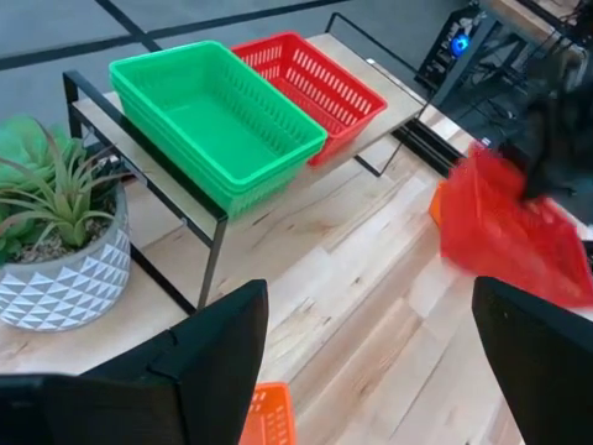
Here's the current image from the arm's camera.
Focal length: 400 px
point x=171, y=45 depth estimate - 2.377 m
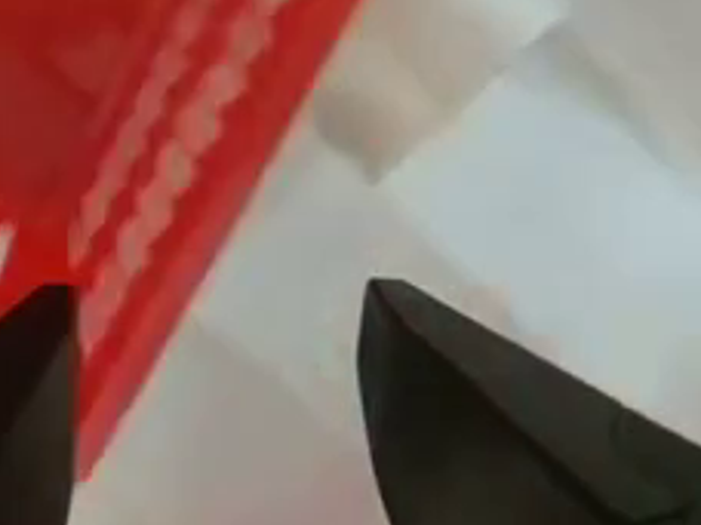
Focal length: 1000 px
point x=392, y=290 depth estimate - 0.105 m
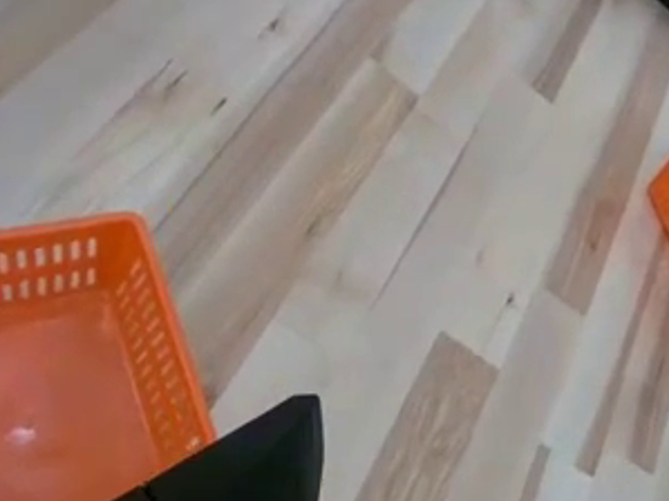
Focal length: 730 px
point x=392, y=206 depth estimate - 0.474 m
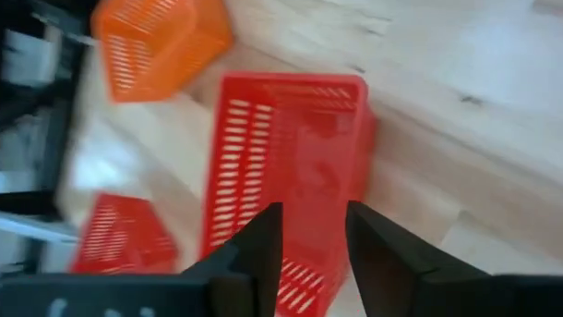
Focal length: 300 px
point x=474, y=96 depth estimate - 0.184 m
